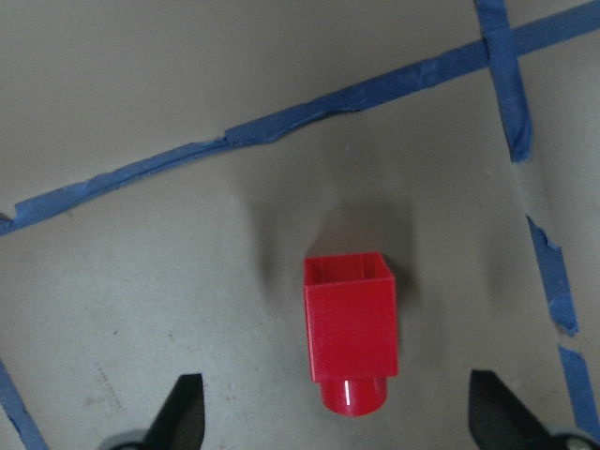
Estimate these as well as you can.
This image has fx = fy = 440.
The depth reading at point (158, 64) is 0.162 m.
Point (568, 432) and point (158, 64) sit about 0.233 m from each other.
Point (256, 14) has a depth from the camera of 0.159 m.
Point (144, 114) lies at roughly 0.166 m from the camera.
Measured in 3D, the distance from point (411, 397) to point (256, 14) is 0.169 m.
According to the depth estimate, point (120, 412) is 0.194 m from the camera.
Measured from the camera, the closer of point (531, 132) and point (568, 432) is point (531, 132).
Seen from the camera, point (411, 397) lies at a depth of 0.191 m.
